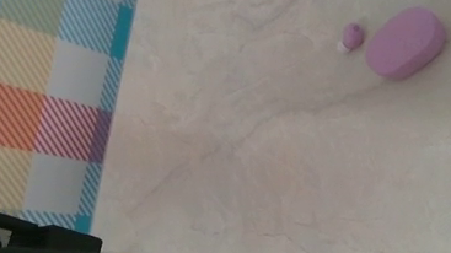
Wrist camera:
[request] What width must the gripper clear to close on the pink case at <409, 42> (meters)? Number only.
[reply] 0.057
